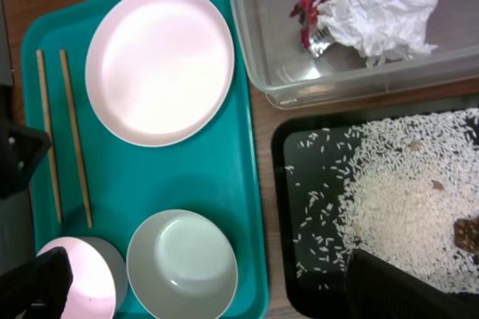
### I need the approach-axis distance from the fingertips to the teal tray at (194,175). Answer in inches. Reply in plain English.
Along where the gripper points, the separation between its tips and the teal tray at (194,175) is 8.9 inches.

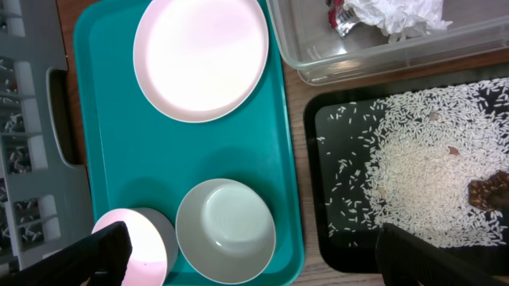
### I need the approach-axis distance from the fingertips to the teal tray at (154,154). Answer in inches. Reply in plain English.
Along where the gripper points, the separation between its tips and the teal tray at (154,154) is 10.0 inches.

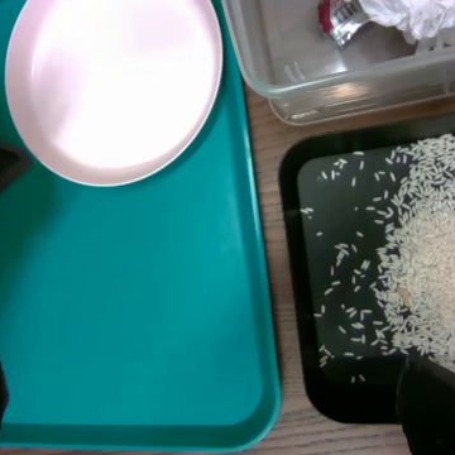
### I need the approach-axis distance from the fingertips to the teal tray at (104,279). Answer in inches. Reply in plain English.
Along where the gripper points, the separation between its tips and the teal tray at (104,279) is 8.9 inches.

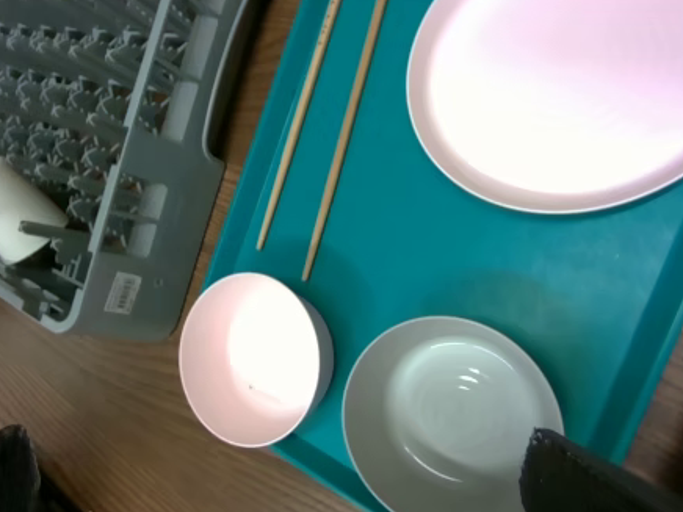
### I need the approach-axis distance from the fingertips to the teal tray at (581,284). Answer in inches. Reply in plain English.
Along where the gripper points, the separation between its tips and the teal tray at (581,284) is 7.6 inches.

